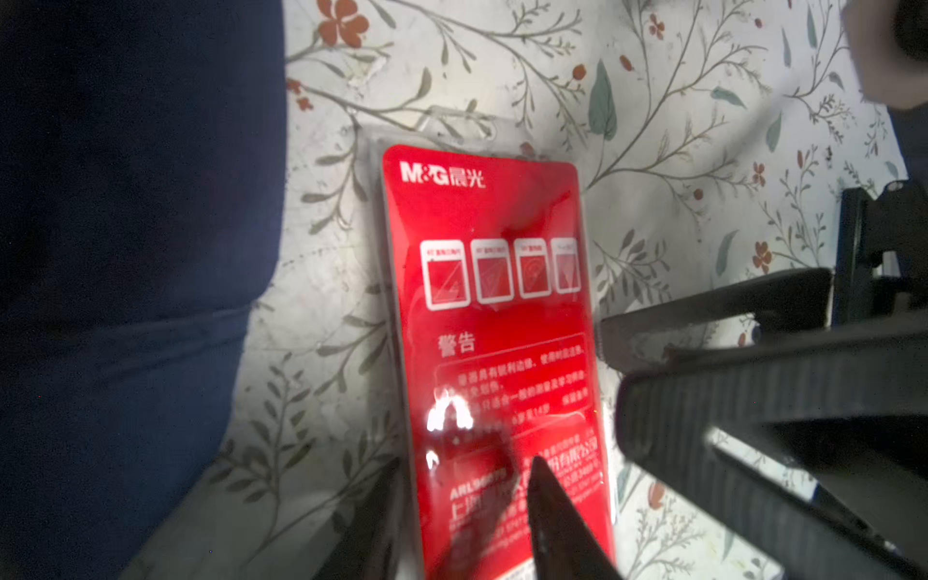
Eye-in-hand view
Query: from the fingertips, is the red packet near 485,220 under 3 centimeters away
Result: no
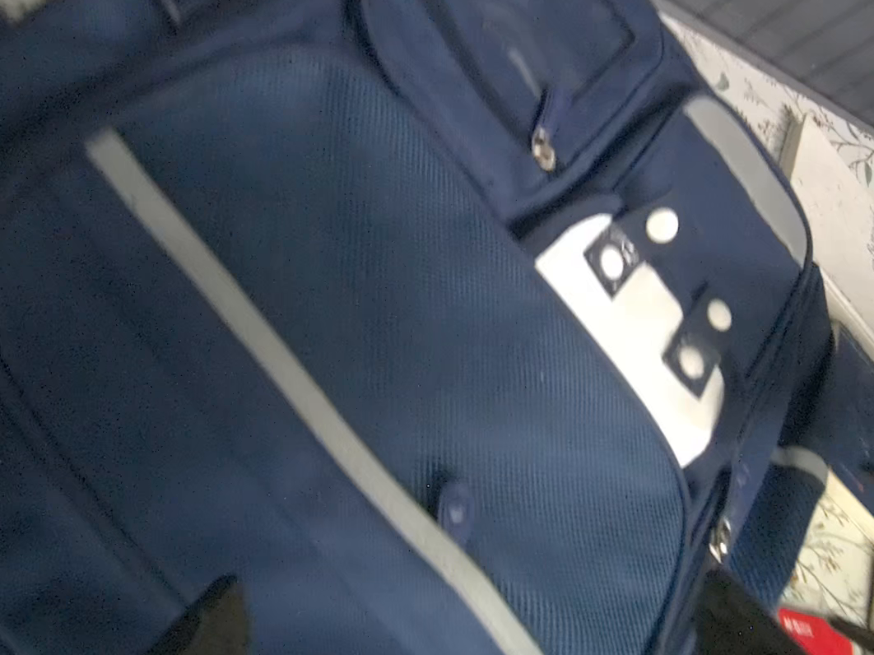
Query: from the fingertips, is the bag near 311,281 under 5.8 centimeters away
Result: no
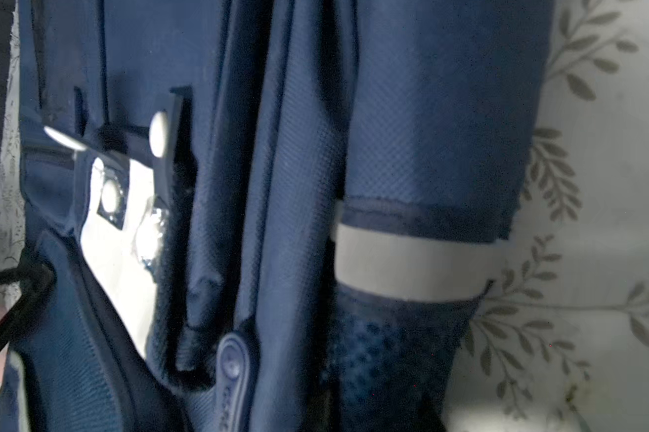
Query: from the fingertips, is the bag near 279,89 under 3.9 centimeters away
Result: no
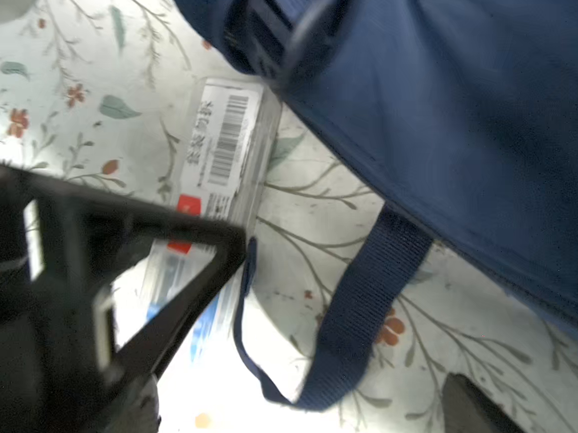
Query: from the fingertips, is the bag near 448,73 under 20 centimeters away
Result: yes
